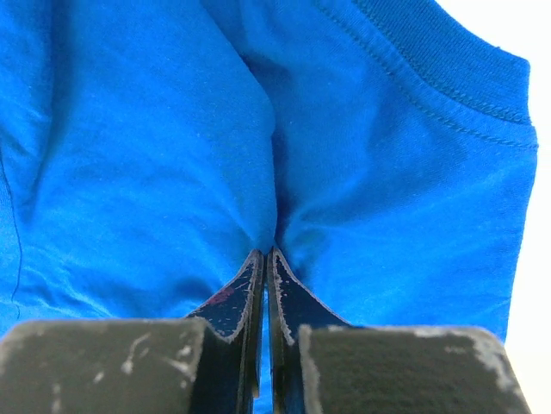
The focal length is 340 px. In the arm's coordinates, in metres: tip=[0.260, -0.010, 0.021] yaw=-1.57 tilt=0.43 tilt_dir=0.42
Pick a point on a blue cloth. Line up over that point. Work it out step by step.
Blue cloth: pixel (181, 137)
Spot straight below the gripper: (270, 245)
Offset right in the picture ≈ -0.035 m
Offset up in the picture ≈ 0.050 m
Picture right, in the arm's axes = (cos(yaw), sin(yaw)) = (cos(-1.57), sin(-1.57)) = (0.001, -1.000)
Picture up, in the arm's axes = (-sin(yaw), cos(yaw)) = (1.000, 0.001)
Move = offset right × picture right + offset up × picture up = -0.035 × (0.001, -1.000) + 0.050 × (1.000, 0.001) = (0.050, 0.035) m
Target = tip + move = (0.260, -0.010) + (0.050, 0.035) = (0.310, 0.025) m
Distance to move = √(0.050² + 0.035²) = 0.061 m
Lined up before the move (within 0.02 m)? 0.061 ≥ 0.02, so no
